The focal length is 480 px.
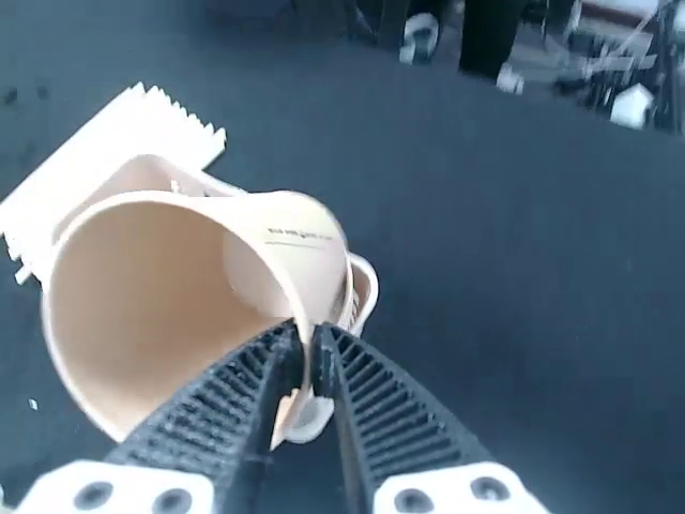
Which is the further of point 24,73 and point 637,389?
point 24,73

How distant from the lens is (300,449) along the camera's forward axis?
0.33 metres

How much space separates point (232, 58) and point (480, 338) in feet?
1.09

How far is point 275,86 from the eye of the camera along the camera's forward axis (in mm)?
445

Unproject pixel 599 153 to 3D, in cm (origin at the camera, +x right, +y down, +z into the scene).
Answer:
(22.3, -8.0, 41.5)

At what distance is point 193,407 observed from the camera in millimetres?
94

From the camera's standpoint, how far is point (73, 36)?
1.538 feet

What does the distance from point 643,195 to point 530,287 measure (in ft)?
0.43

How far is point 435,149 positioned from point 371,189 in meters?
0.07

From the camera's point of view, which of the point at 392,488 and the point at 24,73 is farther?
the point at 24,73

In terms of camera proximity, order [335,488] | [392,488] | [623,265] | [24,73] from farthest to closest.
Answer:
1. [24,73]
2. [623,265]
3. [335,488]
4. [392,488]

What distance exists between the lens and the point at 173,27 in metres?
0.47

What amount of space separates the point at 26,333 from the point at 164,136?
190mm

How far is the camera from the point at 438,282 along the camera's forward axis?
371 mm

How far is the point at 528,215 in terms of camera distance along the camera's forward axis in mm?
393

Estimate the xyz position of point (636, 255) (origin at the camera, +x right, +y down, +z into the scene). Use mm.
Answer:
(232, 6, 379)

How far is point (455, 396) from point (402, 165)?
0.19 meters

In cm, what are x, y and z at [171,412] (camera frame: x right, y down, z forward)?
(-3.1, 3.1, 9.2)

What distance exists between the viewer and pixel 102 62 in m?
0.46

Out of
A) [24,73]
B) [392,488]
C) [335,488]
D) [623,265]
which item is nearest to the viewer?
[392,488]

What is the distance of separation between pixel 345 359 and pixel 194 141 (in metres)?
0.35

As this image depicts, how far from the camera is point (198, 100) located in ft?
1.44
